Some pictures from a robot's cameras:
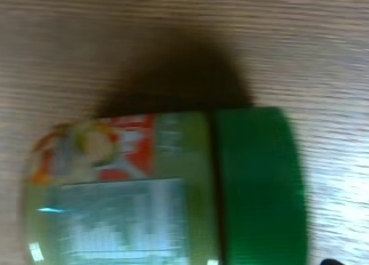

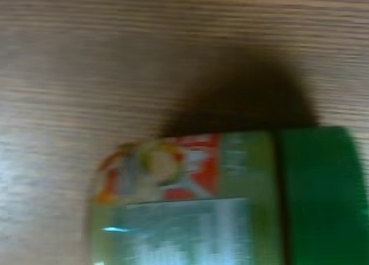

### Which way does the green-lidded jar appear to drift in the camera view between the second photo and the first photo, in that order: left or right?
left

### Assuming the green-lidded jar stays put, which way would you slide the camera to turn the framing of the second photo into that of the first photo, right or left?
right

